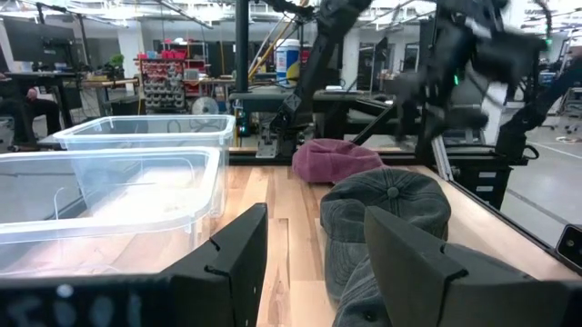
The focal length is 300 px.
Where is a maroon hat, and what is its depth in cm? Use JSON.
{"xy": [330, 159], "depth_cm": 62.9}
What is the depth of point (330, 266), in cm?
33.6
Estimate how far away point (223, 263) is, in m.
0.062
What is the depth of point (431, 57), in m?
0.475
